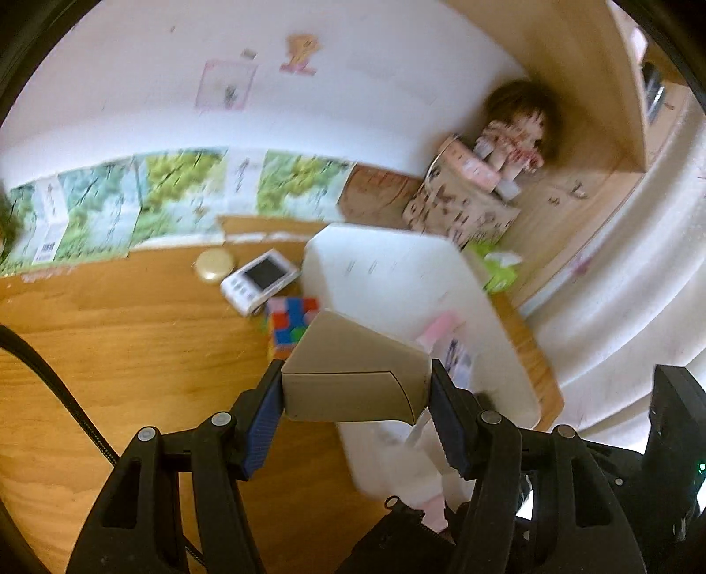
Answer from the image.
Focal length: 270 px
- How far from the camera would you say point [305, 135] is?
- Approx. 35.6 cm.
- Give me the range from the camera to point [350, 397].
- Approx. 9.4 cm.
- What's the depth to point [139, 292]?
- Approx. 25.8 cm.
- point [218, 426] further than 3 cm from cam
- Yes.
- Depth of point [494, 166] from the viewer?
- Approx. 41.3 cm.
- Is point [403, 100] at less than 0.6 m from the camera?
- Yes.
